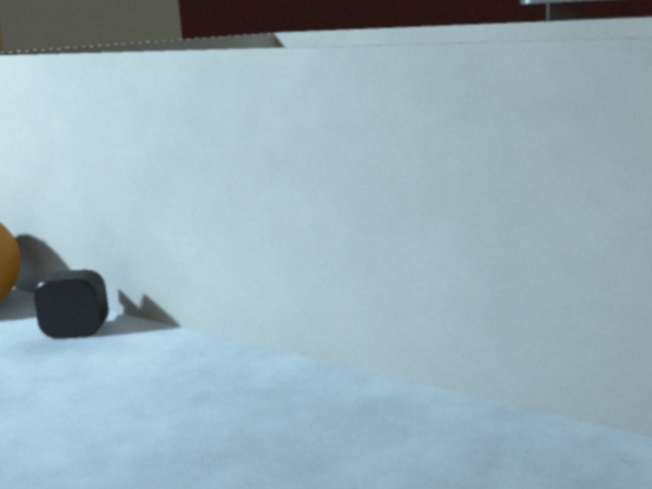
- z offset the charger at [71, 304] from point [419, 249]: 107 mm
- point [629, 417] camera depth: 356 mm
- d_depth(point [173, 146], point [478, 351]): 88 mm
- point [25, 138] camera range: 565 mm
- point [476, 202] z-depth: 374 mm
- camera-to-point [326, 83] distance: 407 mm
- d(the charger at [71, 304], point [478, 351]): 256 mm
